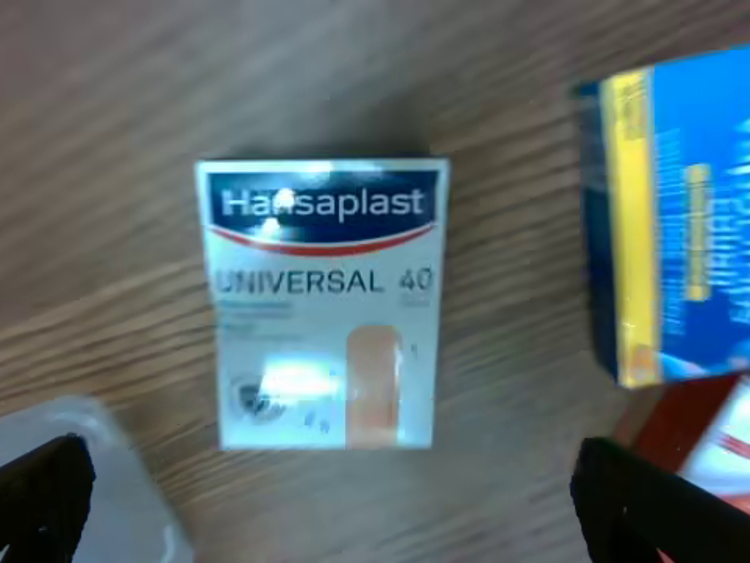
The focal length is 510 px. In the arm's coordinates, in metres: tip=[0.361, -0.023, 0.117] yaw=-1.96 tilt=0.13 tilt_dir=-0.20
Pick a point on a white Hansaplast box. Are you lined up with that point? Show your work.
White Hansaplast box: at (324, 227)
Where the gripper would land: (332, 312)
Offset right in the picture ≈ -0.002 m
Offset up in the picture ≈ 0.029 m
Picture right, in the arm's axes = (cos(yaw), sin(yaw)) = (cos(-1.96), sin(-1.96)) = (-0.379, -0.925)
Picture up, in the arm's axes = (-sin(yaw), cos(yaw)) = (0.925, -0.379)
Move = offset right × picture right + offset up × picture up = -0.002 × (-0.379, -0.925) + 0.029 × (0.925, -0.379) = (0.028, -0.009) m
Goal = tip + move = (0.361, -0.023) + (0.028, -0.009) = (0.389, -0.032) m
Distance to move = √(0.028² + (-0.009)²) = 0.029 m
Lined up (within 0.02 m)? 0.029 ≥ 0.02, so no
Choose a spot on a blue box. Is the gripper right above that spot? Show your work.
Blue box: at (707, 125)
Where the gripper would land: (332, 312)
Offset right in the picture ≈ 0.117 m
Offset up in the picture ≈ 0.061 m
Picture right, in the arm's axes = (cos(yaw), sin(yaw)) = (cos(-1.96), sin(-1.96)) = (-0.379, -0.925)
Picture up, in the arm's axes = (-sin(yaw), cos(yaw)) = (0.925, -0.379)
Move = offset right × picture right + offset up × picture up = 0.117 × (-0.379, -0.925) + 0.061 × (0.925, -0.379) = (0.012, -0.131) m
Goal = tip + move = (0.361, -0.023) + (0.012, -0.131) = (0.373, -0.154) m
Distance to move = √(0.012² + (-0.131)²) = 0.132 m
Lined up (within 0.02 m)? 0.132 ≥ 0.02, so no
